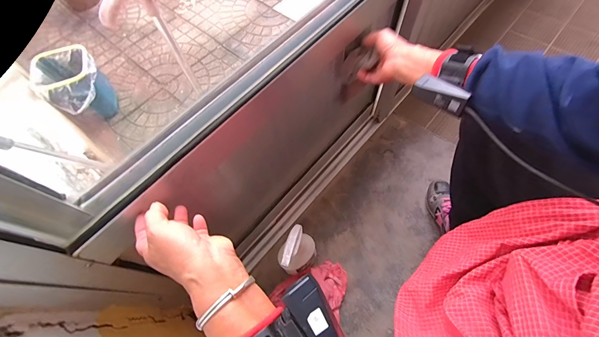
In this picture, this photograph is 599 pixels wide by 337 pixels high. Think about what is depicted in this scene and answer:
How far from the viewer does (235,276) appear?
26.3 centimetres

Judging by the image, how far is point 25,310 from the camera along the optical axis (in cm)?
29.7

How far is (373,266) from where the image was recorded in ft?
2.403

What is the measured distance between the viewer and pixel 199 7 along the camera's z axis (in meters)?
1.726

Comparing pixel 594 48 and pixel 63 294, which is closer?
pixel 63 294

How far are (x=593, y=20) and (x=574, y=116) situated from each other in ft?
4.001

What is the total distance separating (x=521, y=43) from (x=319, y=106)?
0.827m

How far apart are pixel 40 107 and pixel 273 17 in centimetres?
117.8

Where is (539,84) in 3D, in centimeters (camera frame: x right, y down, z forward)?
(25.4, -8.9, 30.7)

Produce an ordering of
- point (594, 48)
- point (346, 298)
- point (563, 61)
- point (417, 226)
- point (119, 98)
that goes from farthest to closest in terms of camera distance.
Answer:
1. point (119, 98)
2. point (594, 48)
3. point (417, 226)
4. point (346, 298)
5. point (563, 61)

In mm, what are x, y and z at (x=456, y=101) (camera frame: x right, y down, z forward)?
(197, -83, 362)

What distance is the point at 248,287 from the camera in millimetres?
263

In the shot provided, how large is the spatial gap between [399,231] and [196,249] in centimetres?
62.8

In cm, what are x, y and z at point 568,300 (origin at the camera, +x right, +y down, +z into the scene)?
(26.1, 12.7, 28.0)

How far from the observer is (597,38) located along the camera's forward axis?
39.51 inches

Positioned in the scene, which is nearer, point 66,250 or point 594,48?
point 66,250

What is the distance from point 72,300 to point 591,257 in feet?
1.945

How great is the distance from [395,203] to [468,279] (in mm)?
407

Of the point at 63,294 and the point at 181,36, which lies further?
the point at 181,36

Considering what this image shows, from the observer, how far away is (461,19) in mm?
1101

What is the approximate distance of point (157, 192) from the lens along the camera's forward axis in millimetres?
382

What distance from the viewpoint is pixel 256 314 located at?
24.6cm

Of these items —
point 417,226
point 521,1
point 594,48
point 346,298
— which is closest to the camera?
point 346,298
